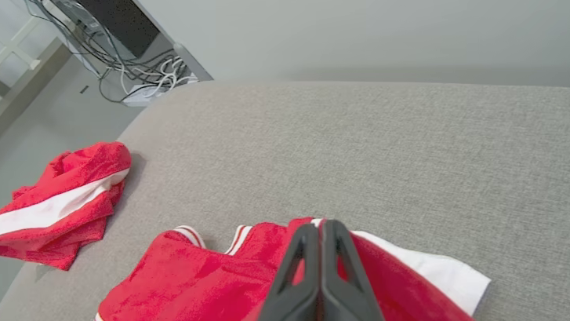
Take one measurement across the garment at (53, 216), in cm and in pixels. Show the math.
Actual size ≈ 9.2 cm
Edges: (29, 187), (79, 247)
Apparent size = √((79 − 29)² + (247 − 187)²) = 78 px
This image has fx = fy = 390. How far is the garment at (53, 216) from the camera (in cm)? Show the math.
Distance from the camera = focal length × actual size / apparent size = 390 × 9.2 / 78 = 46.0 cm
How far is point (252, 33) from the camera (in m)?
0.816
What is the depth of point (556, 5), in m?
0.459
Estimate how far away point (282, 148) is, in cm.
40.3
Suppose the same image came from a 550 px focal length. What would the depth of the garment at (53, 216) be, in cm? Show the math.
Distance from the camera = focal length × actual size / apparent size = 550 × 9.2 / 78 = 64.9 cm
